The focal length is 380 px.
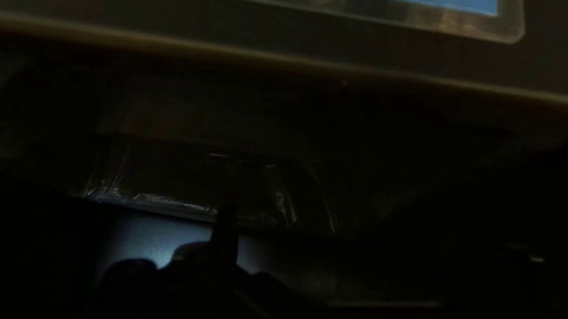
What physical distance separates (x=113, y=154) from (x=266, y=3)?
1.413ft

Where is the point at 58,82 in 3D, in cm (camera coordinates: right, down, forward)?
(-21.0, -7.2, 34.3)

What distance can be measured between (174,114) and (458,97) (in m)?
0.417

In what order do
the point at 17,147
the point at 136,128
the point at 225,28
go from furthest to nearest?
the point at 136,128, the point at 17,147, the point at 225,28

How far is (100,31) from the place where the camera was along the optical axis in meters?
0.094

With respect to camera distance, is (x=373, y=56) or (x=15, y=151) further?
(x=15, y=151)

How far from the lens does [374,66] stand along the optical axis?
0.317 feet

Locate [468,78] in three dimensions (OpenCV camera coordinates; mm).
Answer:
(47, -21, 98)

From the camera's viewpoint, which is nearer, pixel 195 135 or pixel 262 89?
pixel 262 89

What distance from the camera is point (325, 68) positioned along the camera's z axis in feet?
0.319

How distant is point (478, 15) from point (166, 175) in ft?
1.414

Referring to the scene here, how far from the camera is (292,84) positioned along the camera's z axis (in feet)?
0.338

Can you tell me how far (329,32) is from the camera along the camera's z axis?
98 millimetres

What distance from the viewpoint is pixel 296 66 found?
0.097 metres

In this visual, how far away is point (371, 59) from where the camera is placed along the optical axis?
97mm

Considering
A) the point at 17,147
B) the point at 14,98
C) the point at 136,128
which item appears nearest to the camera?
the point at 14,98

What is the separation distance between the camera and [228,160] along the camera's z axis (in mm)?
485

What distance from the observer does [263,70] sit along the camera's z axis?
0.099 metres

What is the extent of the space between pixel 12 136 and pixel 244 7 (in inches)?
12.31

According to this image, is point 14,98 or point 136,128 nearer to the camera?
point 14,98

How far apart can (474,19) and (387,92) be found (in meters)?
0.030

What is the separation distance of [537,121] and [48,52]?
136 millimetres

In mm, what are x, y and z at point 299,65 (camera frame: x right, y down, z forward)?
(4, -24, 97)
